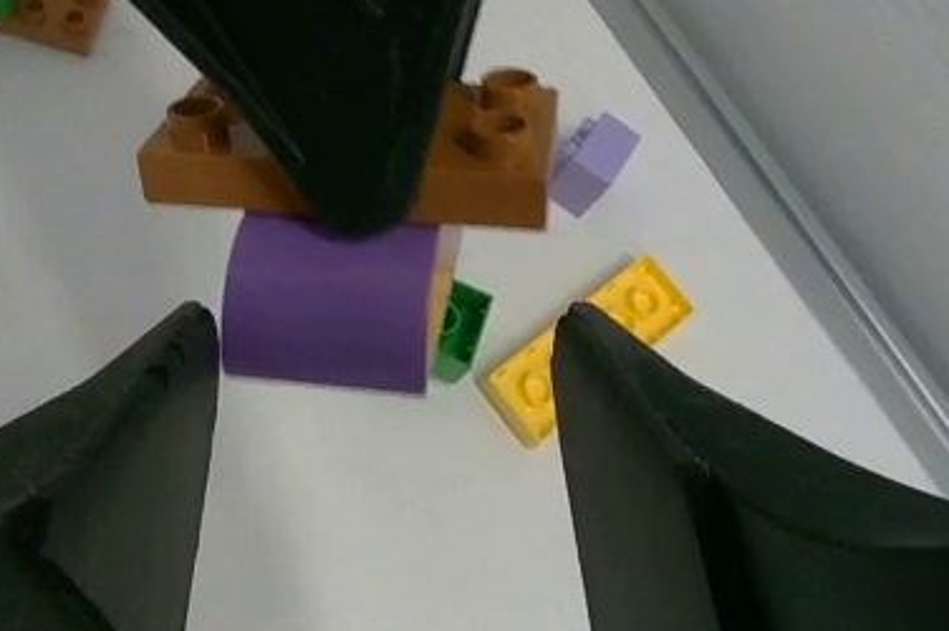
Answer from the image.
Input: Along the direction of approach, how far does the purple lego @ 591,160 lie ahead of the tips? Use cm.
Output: 19.4 centimetres.
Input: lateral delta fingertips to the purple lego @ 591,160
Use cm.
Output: Right: 8.2 centimetres.
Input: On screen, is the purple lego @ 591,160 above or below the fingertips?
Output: Above.
